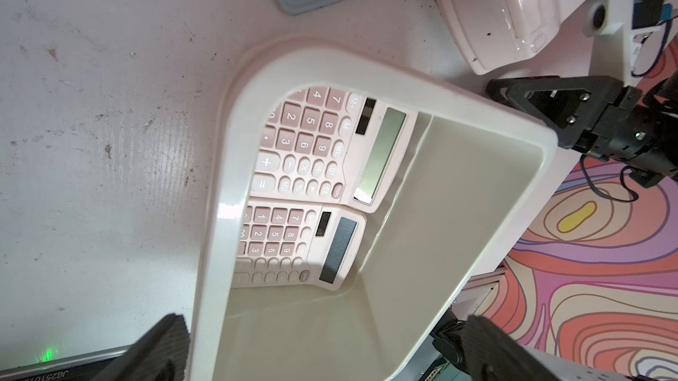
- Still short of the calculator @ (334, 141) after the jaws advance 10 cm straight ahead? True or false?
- true
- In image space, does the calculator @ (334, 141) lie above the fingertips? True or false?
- true
